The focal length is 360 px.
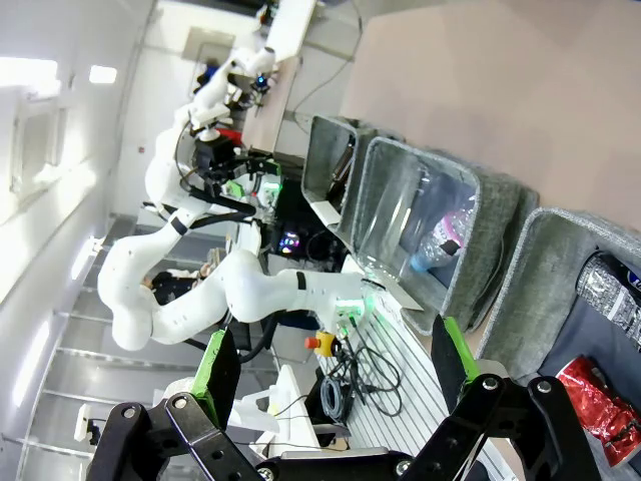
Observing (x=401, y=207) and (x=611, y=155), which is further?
(x=401, y=207)

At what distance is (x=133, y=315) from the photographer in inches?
33.42

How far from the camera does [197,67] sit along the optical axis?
4704mm

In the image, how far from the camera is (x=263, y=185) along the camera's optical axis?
2090 millimetres

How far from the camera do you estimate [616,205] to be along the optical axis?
29.9 cm

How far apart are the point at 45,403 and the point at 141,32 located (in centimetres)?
483.3

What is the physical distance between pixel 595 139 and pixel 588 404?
0.953 ft

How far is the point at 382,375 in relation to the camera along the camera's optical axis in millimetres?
901

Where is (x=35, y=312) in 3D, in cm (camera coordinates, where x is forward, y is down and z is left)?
(268.8, 61.7, 274.2)

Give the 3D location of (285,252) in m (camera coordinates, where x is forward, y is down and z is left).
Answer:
(2.705, 0.031, 0.263)

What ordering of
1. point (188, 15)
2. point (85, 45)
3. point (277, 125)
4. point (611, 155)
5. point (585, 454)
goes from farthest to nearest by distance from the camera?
point (188, 15) > point (85, 45) > point (277, 125) > point (611, 155) > point (585, 454)

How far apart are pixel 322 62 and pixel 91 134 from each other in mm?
3220

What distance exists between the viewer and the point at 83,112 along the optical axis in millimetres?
3267

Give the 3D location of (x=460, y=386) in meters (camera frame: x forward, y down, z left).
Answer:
(0.107, 0.045, -0.045)

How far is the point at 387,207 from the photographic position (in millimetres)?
667

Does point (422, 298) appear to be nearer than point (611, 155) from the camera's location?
No

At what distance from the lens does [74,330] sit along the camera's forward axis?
10.360ft

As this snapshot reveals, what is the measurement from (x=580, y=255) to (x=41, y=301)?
397.4cm

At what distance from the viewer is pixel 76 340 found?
3065mm

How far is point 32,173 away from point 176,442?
136.82 inches

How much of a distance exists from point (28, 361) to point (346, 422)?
3.13 m

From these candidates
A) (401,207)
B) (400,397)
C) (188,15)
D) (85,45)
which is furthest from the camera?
(188,15)

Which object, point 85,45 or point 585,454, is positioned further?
point 85,45
